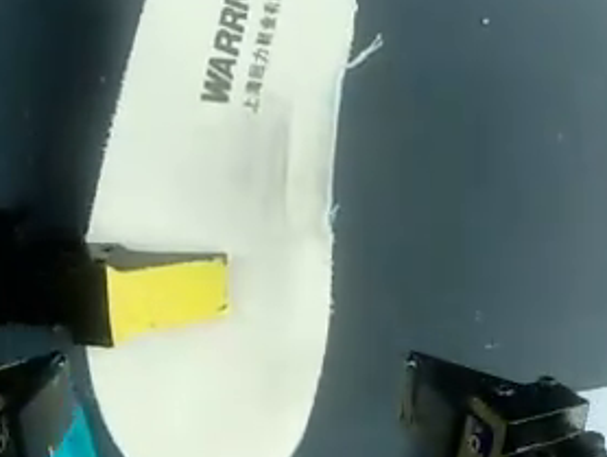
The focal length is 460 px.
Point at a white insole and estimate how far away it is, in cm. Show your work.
Location: (223, 134)
Opposite edges: (103, 171), (330, 191)
Apparent size = √((330 - 103)² + (191 - 171)²) = 228 px
Actual size ≈ 7.0 cm
Depth = focal length × actual size / apparent size = 460 × 7.0 / 228 = 14.1 cm
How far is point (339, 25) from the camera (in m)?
0.138
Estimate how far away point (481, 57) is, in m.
0.283
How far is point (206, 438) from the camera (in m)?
0.155
